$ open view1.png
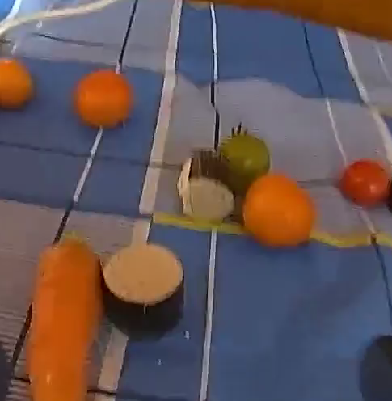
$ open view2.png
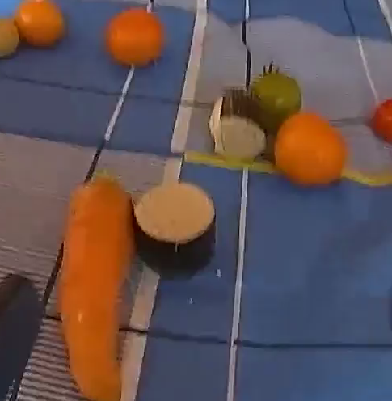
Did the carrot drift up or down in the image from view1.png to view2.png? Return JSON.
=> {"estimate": "up"}
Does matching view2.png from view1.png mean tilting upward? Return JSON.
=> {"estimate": "no"}
